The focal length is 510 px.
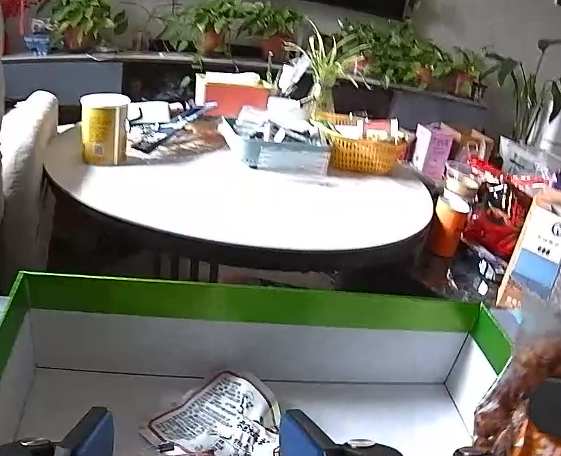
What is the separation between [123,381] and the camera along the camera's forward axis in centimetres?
27.7

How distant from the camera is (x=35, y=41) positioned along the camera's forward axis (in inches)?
80.57

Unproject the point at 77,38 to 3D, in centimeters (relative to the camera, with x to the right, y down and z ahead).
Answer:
(-85.9, -87.2, 204.6)

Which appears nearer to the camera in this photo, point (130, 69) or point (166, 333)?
point (166, 333)

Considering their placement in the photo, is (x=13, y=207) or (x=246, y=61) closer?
(x=13, y=207)

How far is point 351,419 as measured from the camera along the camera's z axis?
288 millimetres

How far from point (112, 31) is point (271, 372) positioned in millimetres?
2231

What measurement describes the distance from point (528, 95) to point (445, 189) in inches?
89.35

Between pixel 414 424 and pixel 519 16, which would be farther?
pixel 519 16

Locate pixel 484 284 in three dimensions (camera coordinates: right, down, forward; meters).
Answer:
(0.390, 0.094, 0.912)

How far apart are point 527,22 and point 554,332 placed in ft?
11.107

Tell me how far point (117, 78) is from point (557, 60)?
2.816 m

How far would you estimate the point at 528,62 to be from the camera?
294.5 cm

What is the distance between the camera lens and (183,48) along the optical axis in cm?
227.8

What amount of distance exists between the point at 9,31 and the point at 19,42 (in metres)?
0.079

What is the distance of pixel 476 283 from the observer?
35.74 inches

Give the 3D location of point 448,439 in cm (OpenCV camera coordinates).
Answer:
(10.8, 12.5, 28.4)

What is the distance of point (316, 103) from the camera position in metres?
1.246

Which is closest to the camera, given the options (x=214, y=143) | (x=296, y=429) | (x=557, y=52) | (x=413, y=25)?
(x=296, y=429)

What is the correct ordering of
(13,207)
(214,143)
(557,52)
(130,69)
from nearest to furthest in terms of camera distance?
(13,207) → (214,143) → (130,69) → (557,52)

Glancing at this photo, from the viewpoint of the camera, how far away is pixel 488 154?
268.6 centimetres

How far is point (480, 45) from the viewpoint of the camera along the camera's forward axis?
9.270 ft

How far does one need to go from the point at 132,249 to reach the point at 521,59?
308.6 cm
